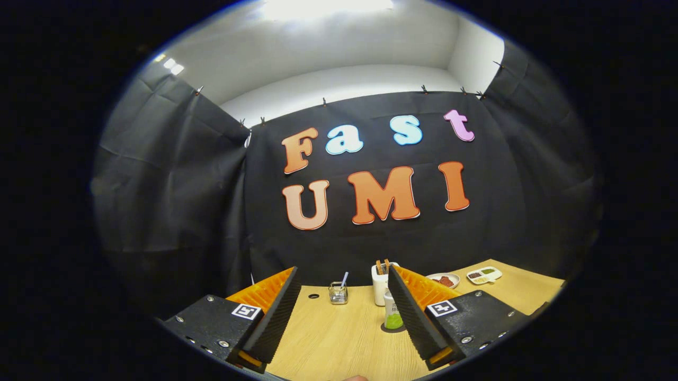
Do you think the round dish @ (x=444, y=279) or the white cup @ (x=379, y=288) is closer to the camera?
the white cup
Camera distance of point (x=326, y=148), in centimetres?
102.4 centimetres
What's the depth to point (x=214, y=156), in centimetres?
82.5 centimetres
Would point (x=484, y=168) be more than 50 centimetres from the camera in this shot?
yes
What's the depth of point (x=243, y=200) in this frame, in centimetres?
103.3 centimetres
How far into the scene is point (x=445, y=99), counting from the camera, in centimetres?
95.2 centimetres
